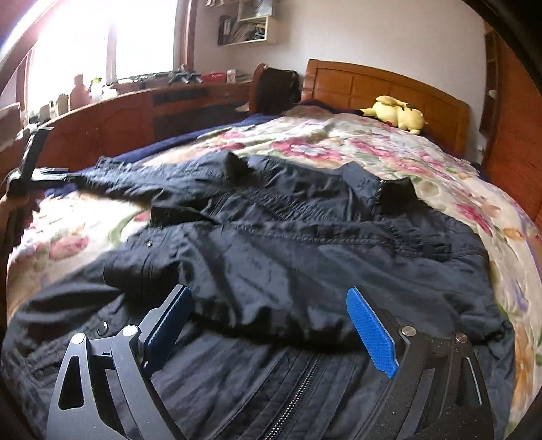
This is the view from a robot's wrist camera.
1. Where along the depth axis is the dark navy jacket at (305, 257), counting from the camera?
Approx. 20.1 centimetres.
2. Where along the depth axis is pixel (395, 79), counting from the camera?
Approx. 106.4 centimetres.
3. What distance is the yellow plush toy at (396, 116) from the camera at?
Approx. 103.1 centimetres.
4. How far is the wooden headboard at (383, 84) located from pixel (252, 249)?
Approx. 167.7 centimetres.
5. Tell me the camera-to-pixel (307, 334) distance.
Approx. 13.4 centimetres.
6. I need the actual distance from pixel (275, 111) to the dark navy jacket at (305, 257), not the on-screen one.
Approx. 125.4 centimetres.
